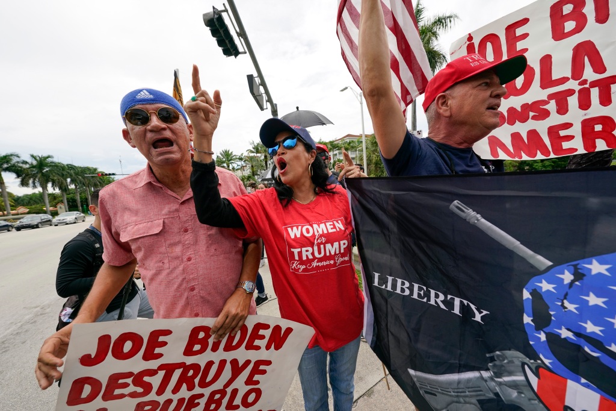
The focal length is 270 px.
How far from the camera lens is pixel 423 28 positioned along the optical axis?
62.0 feet

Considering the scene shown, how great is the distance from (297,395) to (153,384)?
161cm

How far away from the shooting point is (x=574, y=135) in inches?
74.8

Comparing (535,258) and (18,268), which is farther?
(18,268)

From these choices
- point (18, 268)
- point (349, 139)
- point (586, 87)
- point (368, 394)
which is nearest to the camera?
point (586, 87)

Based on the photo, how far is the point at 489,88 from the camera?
1370 millimetres

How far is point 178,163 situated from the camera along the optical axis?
1.49 metres

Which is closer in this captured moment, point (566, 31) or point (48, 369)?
point (48, 369)

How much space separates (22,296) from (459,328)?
8.27m

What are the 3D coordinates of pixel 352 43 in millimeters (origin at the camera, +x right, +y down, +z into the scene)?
(327, -1183, 1987)

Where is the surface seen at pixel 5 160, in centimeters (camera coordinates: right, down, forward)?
(-4333, -642, 3903)

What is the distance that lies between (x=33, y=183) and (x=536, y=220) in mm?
62455

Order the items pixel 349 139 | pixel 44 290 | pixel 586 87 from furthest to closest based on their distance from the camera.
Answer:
pixel 349 139 → pixel 44 290 → pixel 586 87

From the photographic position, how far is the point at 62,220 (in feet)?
90.1

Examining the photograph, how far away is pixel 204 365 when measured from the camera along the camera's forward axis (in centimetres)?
134

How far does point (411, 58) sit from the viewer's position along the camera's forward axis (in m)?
2.02

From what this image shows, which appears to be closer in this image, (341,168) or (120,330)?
(120,330)

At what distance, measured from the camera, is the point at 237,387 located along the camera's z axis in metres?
1.42

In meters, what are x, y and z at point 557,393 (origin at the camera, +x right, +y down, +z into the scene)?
(0.91, 0.68, 0.99)

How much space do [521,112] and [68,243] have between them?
3.87 meters

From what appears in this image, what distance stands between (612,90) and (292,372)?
2.64 m

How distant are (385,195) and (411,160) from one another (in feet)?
0.71

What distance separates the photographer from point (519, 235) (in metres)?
1.04
